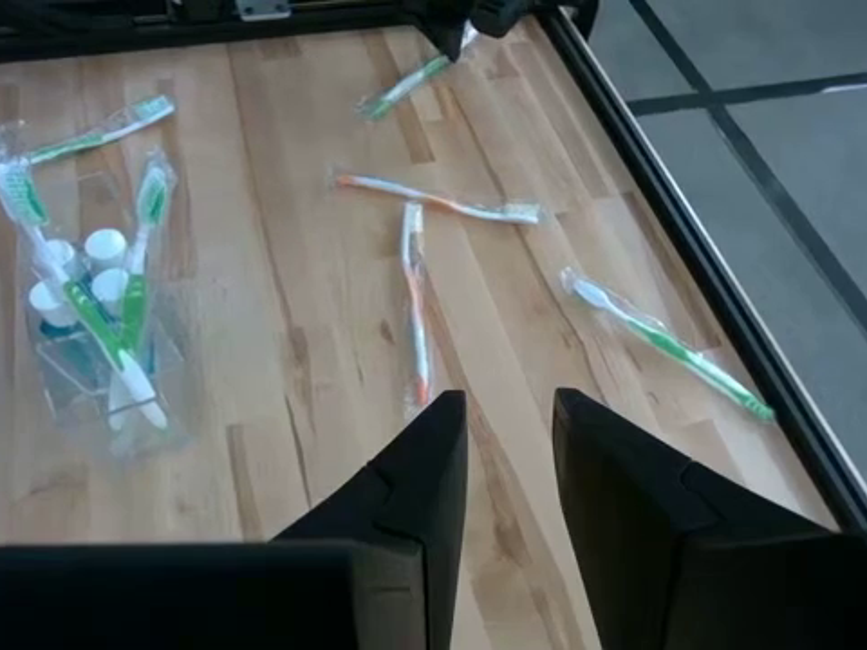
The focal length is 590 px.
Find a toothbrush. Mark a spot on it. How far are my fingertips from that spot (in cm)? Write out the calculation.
Where the fingertips would meet: at (520, 422), depth: about 10.9 cm
Toothbrush: at (651, 331), depth: about 47.6 cm
Ahead = object depth - fingertip depth = 47.6 - 10.9 = 36.7 cm
Right of the fingertips: about 14.1 cm
Down from the fingertips: about -1.1 cm
Distance = sqrt(ahead^2 + right^2 + down^2) = sqrt(36.7^2 + 14.1^2 + (-1.1)^2) = 39.3 cm
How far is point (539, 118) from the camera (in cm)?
60.1
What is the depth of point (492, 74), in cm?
62.6
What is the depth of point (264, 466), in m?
0.399
